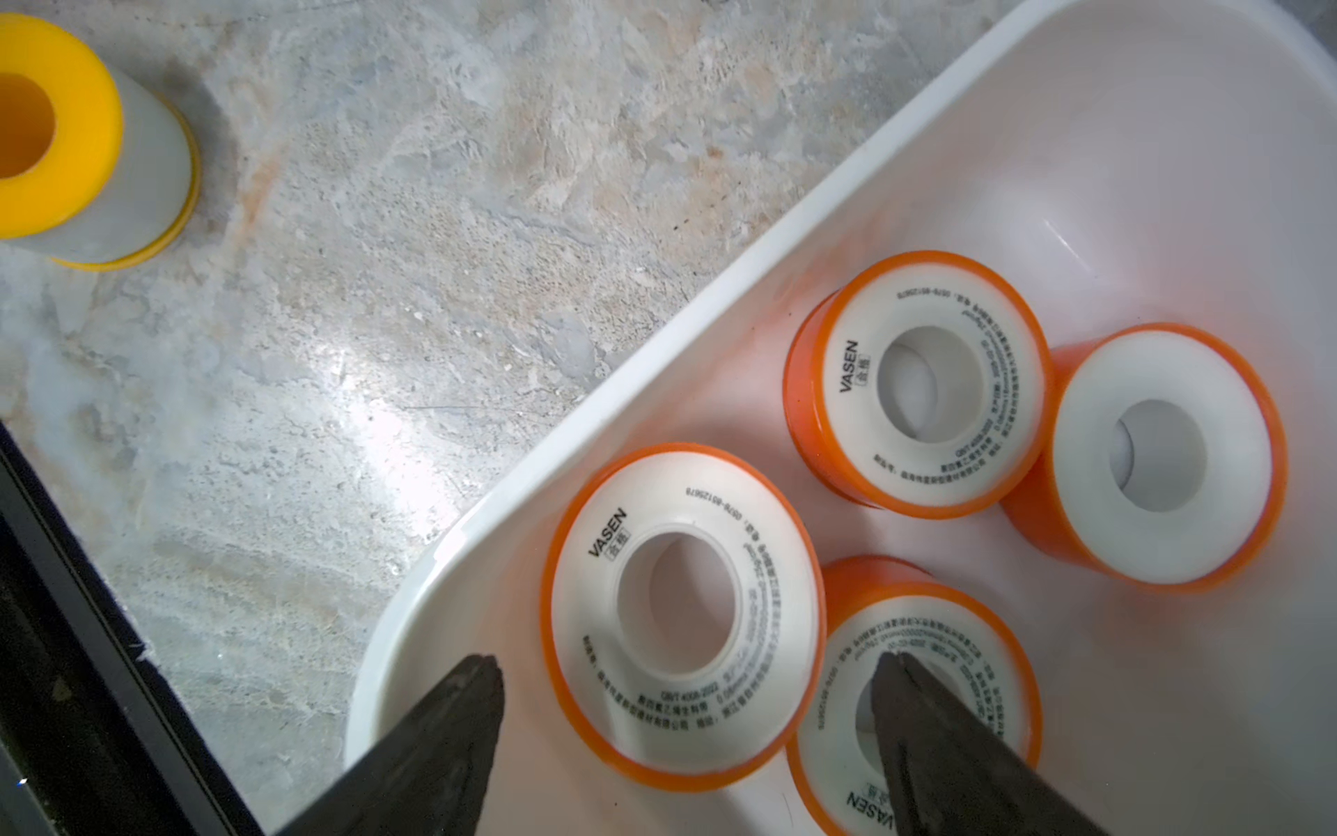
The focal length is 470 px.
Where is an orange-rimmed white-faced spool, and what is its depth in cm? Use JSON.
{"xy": [693, 559], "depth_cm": 14.3}
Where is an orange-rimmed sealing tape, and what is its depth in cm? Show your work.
Position in the image: (930, 306)
Edges: (846, 286), (999, 498)
Size in pixels = √((999 - 846)² + (498 - 286)²) = 261 px
Physical size ≈ 6.8 cm
Depth = focal length × physical size / size in pixels = 470 × 6.8 / 261 = 12.2 cm
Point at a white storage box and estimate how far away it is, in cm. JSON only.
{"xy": [1116, 155], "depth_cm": 13.3}
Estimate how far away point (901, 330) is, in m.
0.129
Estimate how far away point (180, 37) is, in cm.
14.9
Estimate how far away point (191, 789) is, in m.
0.143
